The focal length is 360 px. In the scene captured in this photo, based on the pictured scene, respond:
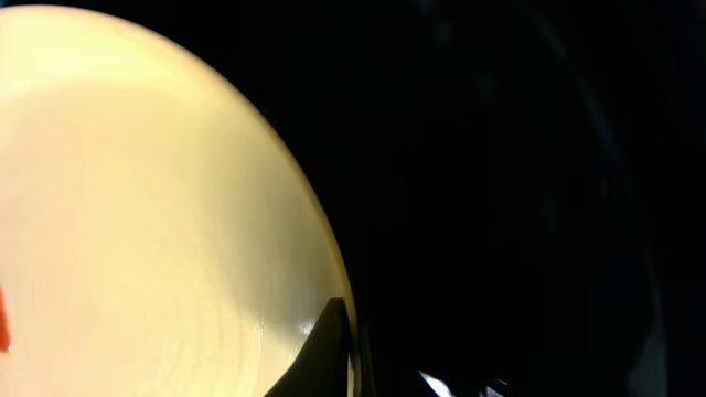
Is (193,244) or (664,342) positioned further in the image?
(193,244)

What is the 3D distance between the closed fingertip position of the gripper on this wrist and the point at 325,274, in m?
0.020

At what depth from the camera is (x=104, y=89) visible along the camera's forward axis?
0.393 ft

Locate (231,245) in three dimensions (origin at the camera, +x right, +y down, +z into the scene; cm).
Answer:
(-3.8, 1.6, 11.6)

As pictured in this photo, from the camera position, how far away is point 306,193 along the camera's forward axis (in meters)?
0.109

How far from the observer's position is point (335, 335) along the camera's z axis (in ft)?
0.245

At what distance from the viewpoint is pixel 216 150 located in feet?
0.373

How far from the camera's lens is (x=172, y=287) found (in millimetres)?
122

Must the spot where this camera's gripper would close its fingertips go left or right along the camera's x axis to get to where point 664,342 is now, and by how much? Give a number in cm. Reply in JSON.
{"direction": "right", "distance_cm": 8.0}

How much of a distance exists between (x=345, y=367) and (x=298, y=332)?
52 millimetres

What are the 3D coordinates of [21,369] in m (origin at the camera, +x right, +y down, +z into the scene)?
(-0.125, 0.066, 0.136)

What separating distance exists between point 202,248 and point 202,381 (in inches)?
1.82

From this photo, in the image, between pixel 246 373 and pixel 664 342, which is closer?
pixel 664 342

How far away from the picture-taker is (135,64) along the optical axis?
0.116 metres

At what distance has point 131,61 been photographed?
4.58 inches

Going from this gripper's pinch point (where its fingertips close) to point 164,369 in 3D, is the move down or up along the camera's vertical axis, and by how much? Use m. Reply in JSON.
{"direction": "down", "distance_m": 0.026}

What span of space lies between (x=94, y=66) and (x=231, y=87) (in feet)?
0.168

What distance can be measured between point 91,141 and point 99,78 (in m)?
0.022

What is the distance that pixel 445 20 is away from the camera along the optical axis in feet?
0.308

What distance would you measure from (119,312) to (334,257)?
8.3 centimetres

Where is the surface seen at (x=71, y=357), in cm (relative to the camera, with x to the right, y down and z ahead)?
(-10.4, 6.0, 13.3)

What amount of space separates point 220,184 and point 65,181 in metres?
0.061

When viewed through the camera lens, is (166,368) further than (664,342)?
Yes

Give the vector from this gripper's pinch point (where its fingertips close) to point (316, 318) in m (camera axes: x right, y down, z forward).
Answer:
(-0.010, 0.003, 0.016)

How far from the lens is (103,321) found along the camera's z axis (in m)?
0.129
